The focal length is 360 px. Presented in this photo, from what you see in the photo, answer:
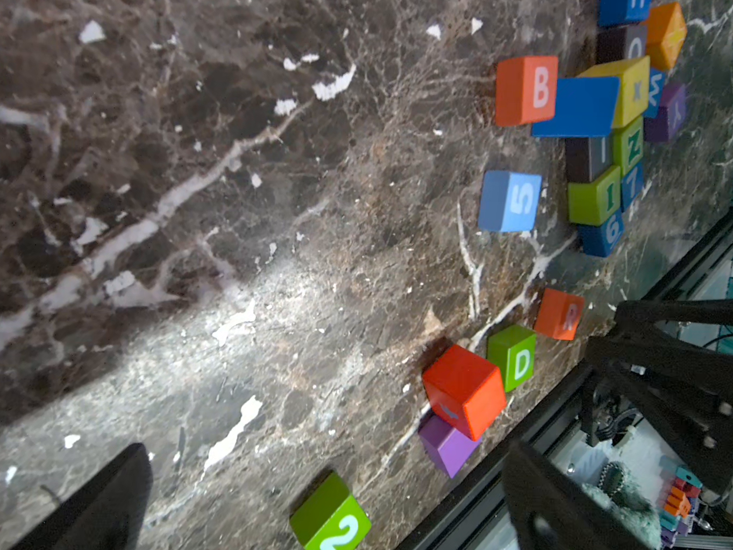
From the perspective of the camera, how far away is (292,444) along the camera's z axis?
163mm

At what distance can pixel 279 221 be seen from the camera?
0.441ft

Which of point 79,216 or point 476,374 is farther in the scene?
point 476,374

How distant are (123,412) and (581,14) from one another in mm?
304

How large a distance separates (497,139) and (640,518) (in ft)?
1.297

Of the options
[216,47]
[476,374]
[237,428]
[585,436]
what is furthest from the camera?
[585,436]

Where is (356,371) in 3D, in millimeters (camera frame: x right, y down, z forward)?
(-6, 43, 177)

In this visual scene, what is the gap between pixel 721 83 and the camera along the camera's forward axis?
0.407 metres

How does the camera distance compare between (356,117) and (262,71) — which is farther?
(356,117)

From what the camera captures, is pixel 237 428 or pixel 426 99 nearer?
pixel 237 428

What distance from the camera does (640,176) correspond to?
29.6 centimetres

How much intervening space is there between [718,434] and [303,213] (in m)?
0.222

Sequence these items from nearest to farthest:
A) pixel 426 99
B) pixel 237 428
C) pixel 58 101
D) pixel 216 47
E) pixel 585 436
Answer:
pixel 58 101 → pixel 216 47 → pixel 237 428 → pixel 426 99 → pixel 585 436

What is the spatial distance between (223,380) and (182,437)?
23 millimetres

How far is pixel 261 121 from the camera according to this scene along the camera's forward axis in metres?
0.122

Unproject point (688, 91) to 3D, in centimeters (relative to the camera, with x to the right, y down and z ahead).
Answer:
(29.0, -15.8, 35.8)

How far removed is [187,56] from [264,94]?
0.086 feet

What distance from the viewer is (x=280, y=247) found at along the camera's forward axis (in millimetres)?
137

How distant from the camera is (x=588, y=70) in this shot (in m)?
0.239

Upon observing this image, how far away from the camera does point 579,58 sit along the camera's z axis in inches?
9.32

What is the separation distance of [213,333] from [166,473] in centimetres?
5.1

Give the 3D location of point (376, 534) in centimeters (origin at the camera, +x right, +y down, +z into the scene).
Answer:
(0.4, 13.9, 21.6)

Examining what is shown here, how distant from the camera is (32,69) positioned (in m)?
0.082
